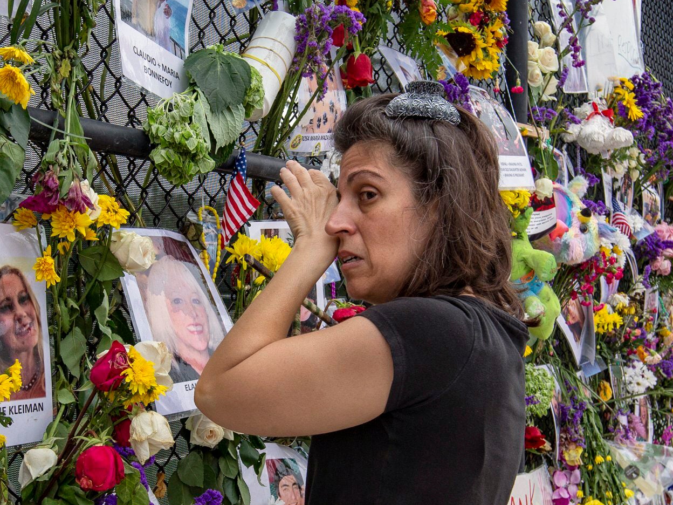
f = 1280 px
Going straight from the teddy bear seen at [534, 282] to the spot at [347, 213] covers 1.19 m.
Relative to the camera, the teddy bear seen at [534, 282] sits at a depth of 2.52 m.
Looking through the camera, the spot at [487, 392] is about 1.31 m away.
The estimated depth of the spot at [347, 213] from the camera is 1.43 m.
